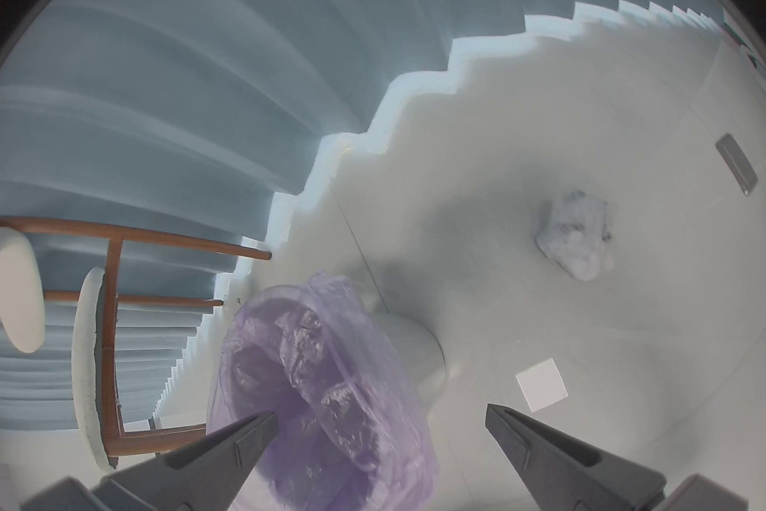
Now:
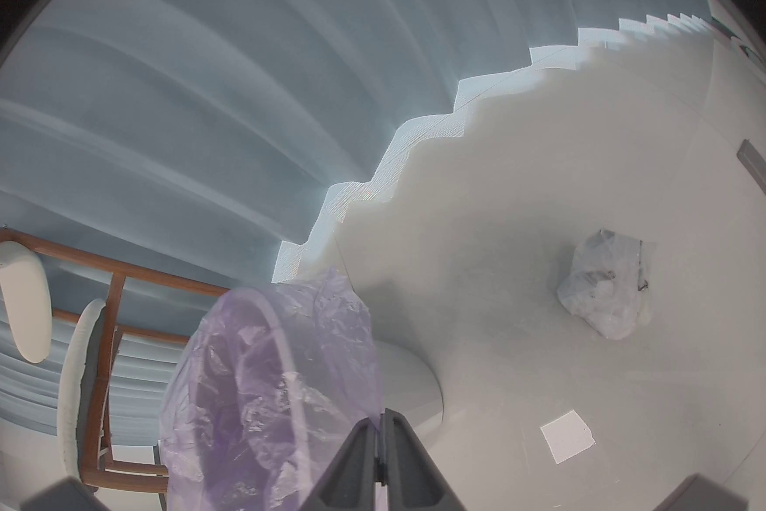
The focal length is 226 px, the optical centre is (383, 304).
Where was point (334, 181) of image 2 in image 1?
[328, 132]
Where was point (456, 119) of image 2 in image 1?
[449, 76]
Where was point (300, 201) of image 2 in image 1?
[296, 153]
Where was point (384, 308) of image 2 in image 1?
[384, 252]
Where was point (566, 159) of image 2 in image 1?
[552, 126]
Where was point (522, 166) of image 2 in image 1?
[512, 128]
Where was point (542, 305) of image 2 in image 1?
[523, 249]
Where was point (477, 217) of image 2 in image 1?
[469, 171]
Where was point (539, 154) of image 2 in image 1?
[528, 118]
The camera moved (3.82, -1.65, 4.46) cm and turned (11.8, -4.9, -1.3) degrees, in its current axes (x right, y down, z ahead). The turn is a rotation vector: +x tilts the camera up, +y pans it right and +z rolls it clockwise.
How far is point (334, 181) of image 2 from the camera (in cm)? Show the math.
Same point in image 1: (328, 132)
Lens distortion: too large to triangulate
Estimated depth ≈ 49.2 cm
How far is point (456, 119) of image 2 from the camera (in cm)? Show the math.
Same point in image 1: (449, 76)
Lens distortion: too large to triangulate
Estimated depth ≈ 40.0 cm
